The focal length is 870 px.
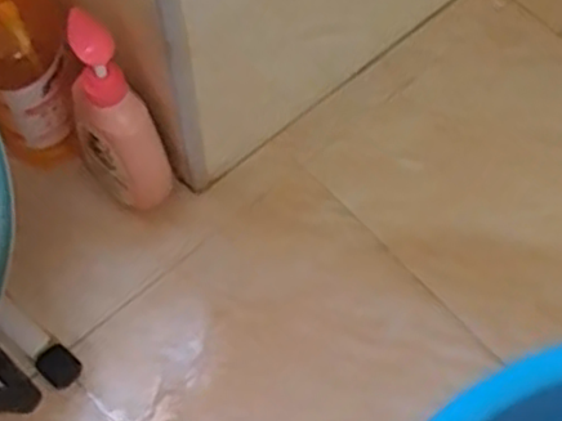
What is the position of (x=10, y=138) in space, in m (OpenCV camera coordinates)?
(-0.248, -0.066, 0.793)

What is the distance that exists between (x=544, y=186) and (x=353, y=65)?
8.90 inches

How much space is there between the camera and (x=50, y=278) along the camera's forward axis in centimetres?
80.6

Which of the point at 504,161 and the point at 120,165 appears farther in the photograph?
the point at 504,161

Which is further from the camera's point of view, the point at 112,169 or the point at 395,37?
the point at 395,37

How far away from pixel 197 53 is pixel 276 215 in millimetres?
214

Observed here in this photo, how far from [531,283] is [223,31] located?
1.227 feet

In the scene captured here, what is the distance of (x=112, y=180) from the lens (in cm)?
82.0

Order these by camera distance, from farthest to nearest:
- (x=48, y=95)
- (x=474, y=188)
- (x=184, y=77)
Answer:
(x=474, y=188)
(x=48, y=95)
(x=184, y=77)

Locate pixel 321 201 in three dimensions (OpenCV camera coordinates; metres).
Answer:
(0.040, -0.009, 0.846)

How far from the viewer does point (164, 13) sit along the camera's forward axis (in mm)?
629

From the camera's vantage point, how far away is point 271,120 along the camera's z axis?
852 millimetres

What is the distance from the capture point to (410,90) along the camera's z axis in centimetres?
90.9

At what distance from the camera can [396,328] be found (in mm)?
792

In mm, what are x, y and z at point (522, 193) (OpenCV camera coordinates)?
(239, -17, 862)

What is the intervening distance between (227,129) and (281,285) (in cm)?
15.6

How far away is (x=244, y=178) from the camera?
86.2 centimetres

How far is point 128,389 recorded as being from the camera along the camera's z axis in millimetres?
781

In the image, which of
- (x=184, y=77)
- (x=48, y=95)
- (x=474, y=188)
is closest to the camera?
(x=184, y=77)

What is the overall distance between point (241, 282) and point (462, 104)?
0.301m

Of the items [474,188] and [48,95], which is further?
[474,188]

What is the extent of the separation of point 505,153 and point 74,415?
491 millimetres

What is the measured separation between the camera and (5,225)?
2.145 ft
